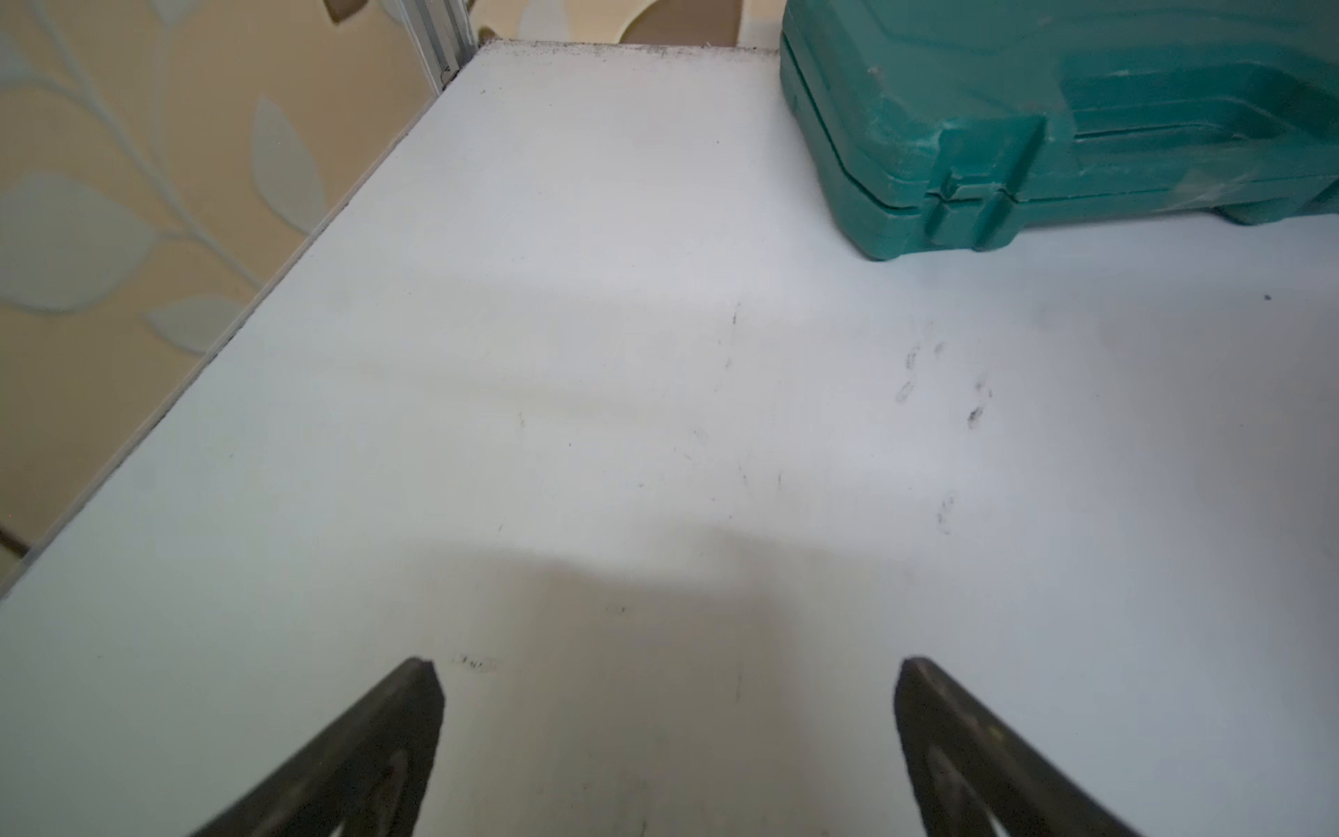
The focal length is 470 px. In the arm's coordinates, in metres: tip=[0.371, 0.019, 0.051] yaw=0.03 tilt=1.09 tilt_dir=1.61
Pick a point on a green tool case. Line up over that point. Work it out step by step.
Green tool case: pixel (987, 120)
Going straight down, the gripper lands at: (673, 707)
Offset right in the picture ≈ 0.115 m
Offset up in the picture ≈ 0.163 m
Picture right, in the arm's axes = (cos(yaw), sin(yaw)) = (cos(0.03), sin(0.03)) = (1.000, 0.030)
Picture up, in the arm's axes = (-sin(yaw), cos(yaw)) = (-0.030, 1.000)
Move = offset right × picture right + offset up × picture up = 0.115 × (1.000, 0.030) + 0.163 × (-0.030, 1.000) = (0.110, 0.166) m
Target = tip + move = (0.371, 0.019) + (0.110, 0.166) = (0.481, 0.185) m
Distance to move = √(0.110² + 0.166²) = 0.199 m
Lined up already (within 0.02 m)? 0.199 ≥ 0.02, so no
